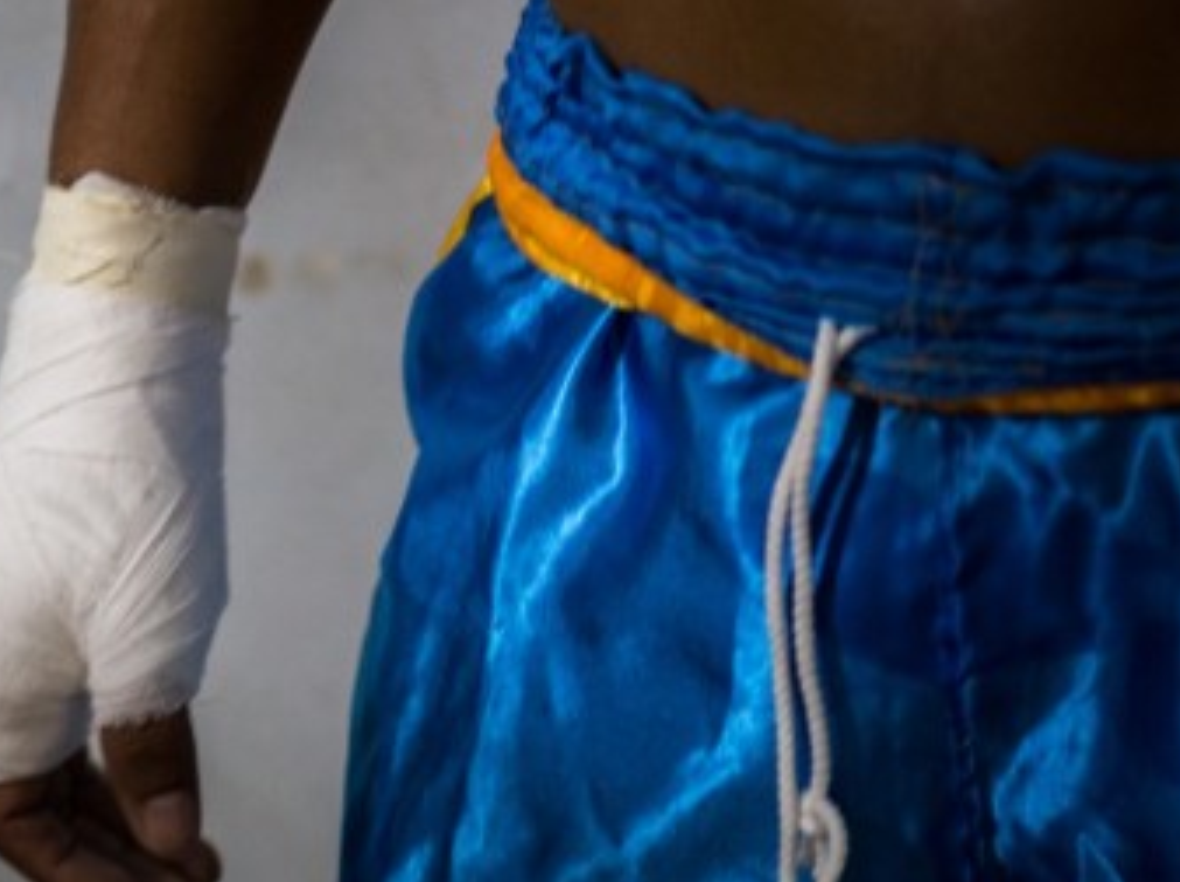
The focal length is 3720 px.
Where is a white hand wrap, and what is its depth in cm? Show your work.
Pixel: (82, 498)
Edge pixels: (5, 778), (159, 197)
Size in the image = sqrt((159 - 5)**2 + (778 - 197)**2) = 601 px
Actual size ~ 18.0 cm
Depth = focal length * actual size / size in the image = 3720 * 18.0 / 601 = 111.4 cm
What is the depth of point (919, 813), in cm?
99.3
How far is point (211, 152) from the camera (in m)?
1.10
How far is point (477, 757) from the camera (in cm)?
105.7
